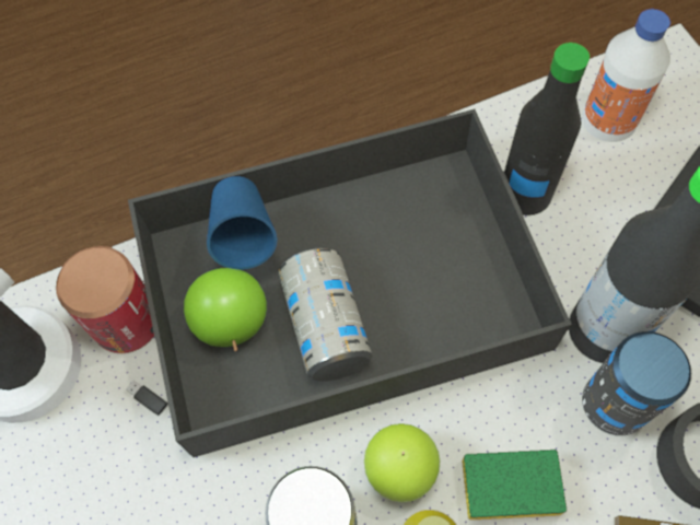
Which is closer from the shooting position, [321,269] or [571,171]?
[321,269]

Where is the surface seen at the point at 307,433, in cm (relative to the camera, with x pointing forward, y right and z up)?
(77.3, -4.2, -16.9)

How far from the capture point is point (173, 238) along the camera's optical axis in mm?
868

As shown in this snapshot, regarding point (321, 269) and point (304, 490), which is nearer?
point (304, 490)

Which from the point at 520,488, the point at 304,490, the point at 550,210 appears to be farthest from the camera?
the point at 550,210

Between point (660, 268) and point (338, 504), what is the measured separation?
0.319 metres

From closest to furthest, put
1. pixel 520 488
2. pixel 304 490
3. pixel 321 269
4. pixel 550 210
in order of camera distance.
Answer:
pixel 304 490 < pixel 520 488 < pixel 321 269 < pixel 550 210

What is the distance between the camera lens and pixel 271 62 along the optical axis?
2.106 meters

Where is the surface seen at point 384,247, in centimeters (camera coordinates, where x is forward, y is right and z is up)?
(85.5, 3.8, 1.6)

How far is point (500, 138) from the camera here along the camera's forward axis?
91.5cm

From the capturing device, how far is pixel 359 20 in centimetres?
216.1

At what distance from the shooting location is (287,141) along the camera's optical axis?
1.996m

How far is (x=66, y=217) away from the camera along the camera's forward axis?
1921 millimetres

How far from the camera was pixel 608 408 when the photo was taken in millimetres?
711

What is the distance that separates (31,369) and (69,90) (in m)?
1.513

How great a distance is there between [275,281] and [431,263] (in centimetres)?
17.0

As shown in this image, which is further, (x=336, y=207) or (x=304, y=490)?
(x=336, y=207)

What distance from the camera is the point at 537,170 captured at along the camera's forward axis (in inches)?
30.90

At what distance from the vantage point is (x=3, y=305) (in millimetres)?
703

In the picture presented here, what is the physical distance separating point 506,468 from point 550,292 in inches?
6.76

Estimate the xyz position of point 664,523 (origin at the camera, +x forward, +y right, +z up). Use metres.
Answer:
(0.710, 0.286, -0.237)

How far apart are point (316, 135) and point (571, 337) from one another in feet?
4.275

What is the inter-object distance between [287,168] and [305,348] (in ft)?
0.658
